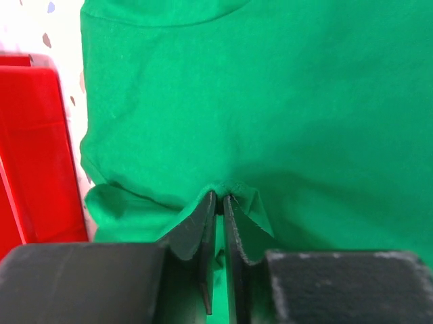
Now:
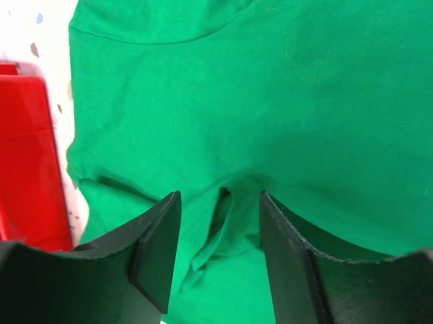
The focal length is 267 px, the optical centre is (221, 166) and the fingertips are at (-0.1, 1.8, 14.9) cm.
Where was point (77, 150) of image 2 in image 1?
[91, 142]
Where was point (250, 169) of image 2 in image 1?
[273, 159]
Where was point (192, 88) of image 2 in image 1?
[211, 73]
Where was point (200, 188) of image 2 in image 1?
[219, 180]
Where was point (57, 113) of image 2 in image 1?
[70, 105]
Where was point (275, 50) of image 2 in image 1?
[304, 26]
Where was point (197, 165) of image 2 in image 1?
[216, 155]
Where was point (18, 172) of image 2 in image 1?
[33, 165]
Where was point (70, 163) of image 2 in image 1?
[83, 156]
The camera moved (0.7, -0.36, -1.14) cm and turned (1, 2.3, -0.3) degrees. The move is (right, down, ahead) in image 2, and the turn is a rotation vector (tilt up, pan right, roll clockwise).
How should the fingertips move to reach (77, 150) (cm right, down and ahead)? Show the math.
In image 1: (91, 142)
Lens distortion: small
With the camera's turn undone = (91, 142) rotated by (-1, -2.3, 0.3) degrees = (78, 146)
Parallax in y = 146 - 150 = -4 px, too small to triangulate
Depth ≈ 27.9 cm
Right of the camera ≈ -15.3 cm
Down from the camera ≈ -1.6 cm
From the fingertips = (right, down, depth) - fingertips = (-15.3, -1.6, 27.9) - (-0.1, 1.8, 14.9) = (-15.2, -3.4, 13.0) cm
Would closing now pinch that exact spot? no
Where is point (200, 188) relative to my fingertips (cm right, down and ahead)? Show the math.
In image 1: (219, 180)
Lens distortion: small
With the camera's turn undone = (219, 180) rotated by (-1, -2.3, 0.3) degrees = (208, 185)
Parallax in x = 208 - 200 = 8 px, too small to triangulate
Depth ≈ 20.8 cm
Right of the camera = (x - centre x) × depth / focal length = (200 - 221) × 20.8 / 267 = -1.6 cm
Down from the camera = (y - centre y) × depth / focal length = (188 - 166) × 20.8 / 267 = 1.7 cm
From the fingertips = (right, down, depth) - fingertips = (-1.6, 1.7, 20.8) - (-0.1, 1.8, 14.9) = (-1.5, -0.1, 5.9) cm
Would closing now pinch that exact spot? no
